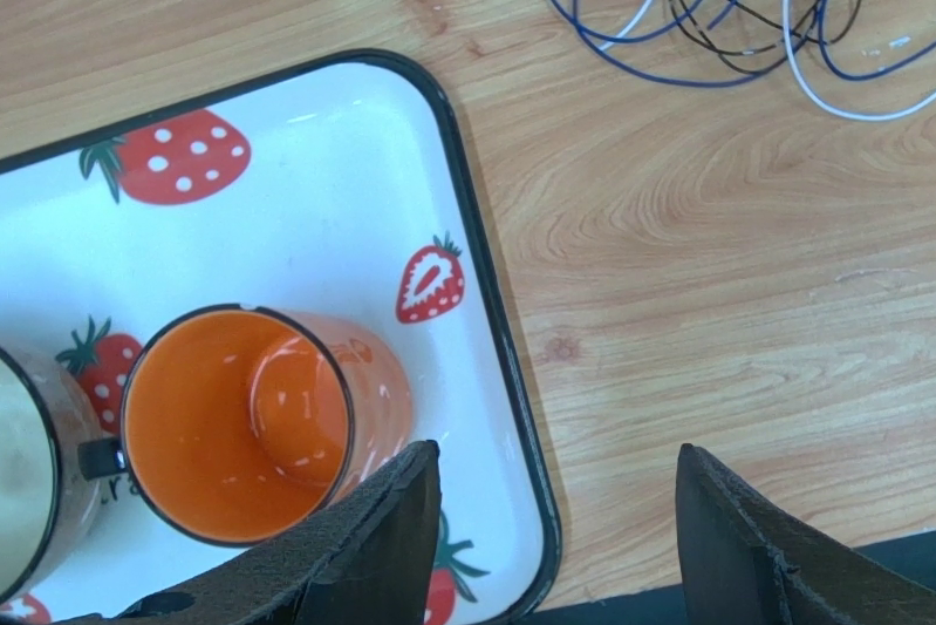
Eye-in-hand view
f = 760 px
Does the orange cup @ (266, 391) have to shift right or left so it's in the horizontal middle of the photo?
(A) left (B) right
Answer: B
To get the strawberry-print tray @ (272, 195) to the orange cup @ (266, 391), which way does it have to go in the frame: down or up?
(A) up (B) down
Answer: B
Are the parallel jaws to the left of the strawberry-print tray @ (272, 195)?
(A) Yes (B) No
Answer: B
